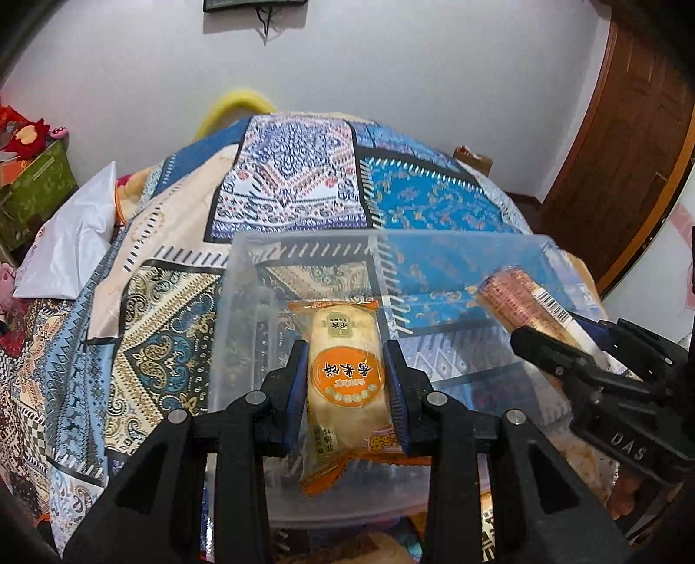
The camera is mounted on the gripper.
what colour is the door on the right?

The door is brown.

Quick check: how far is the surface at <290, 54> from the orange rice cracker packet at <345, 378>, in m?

Approx. 1.197 m

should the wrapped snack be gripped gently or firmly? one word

Gently

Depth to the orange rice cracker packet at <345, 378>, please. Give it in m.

Approx. 0.097 m

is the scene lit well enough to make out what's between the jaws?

Yes, the lighting is good enough to see it clearly.

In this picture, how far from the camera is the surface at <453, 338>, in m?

Approx. 0.207 m

